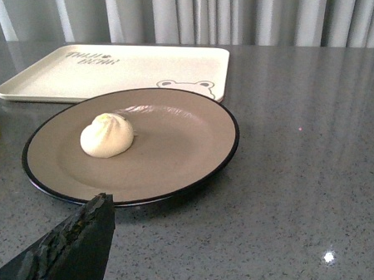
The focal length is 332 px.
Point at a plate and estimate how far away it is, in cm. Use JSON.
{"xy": [174, 151], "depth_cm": 37.4}
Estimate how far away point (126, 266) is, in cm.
26.8
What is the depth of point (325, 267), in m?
0.27
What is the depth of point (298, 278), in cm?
25.8
